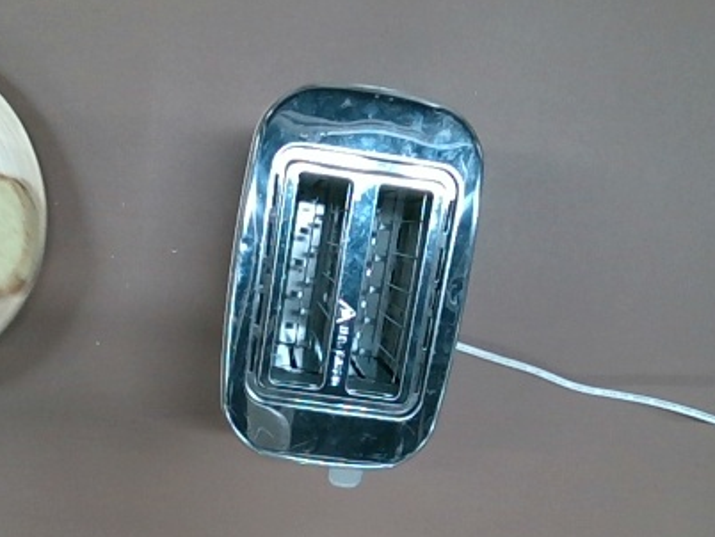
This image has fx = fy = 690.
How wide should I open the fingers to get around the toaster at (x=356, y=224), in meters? 0.155 meters.
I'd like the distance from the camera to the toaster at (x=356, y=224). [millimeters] 444 millimeters.
